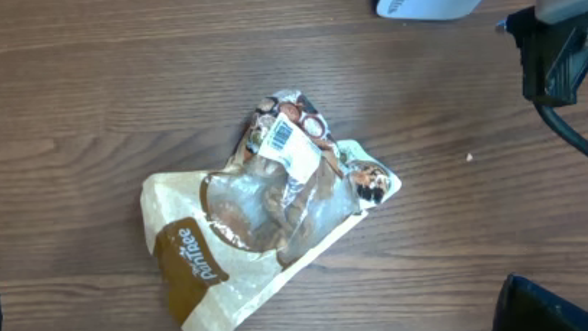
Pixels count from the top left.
the point at [111, 162] observed depth (millimeters): 410
the point at [543, 179] observed depth (millimeters): 455
measured distance the point at [84, 304] to the point at [412, 282] (millimeters): 288
camera-nearest of the point at [552, 158] and the point at [84, 304]: point at [84, 304]
the point at [412, 282] range from camera (millimeters): 432
the point at [497, 258] distance from viewpoint (millimeters): 443
point-to-point distance the point at [497, 258]–the point at [552, 158] (millimeters): 106
